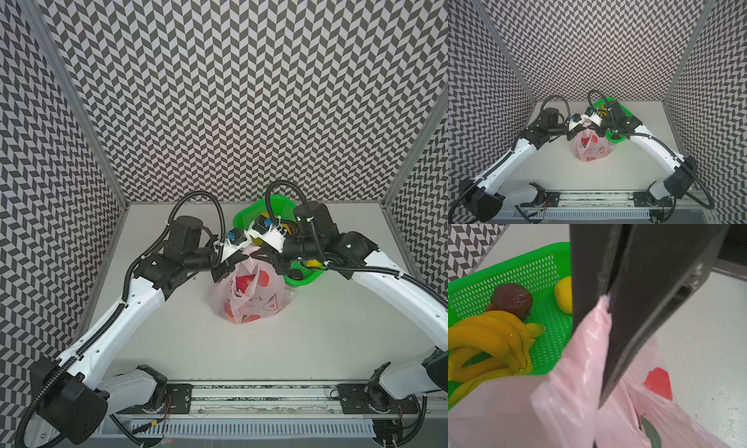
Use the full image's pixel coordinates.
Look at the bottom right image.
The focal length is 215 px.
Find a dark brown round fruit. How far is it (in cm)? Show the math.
Pixel: (511, 296)
Edges: (492, 294), (532, 306)
Size in pixels = √((532 − 492)² + (306 − 294)²) = 42 px
Actual size ≈ 8.2 cm
Depth = focal length × actual size ÷ size in pixels = 215 × 8.2 ÷ 42 = 42.0 cm
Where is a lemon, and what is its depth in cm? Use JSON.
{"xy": [563, 294], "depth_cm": 44.0}
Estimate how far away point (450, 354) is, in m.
0.398
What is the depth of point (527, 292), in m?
0.454
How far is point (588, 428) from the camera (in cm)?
7.7
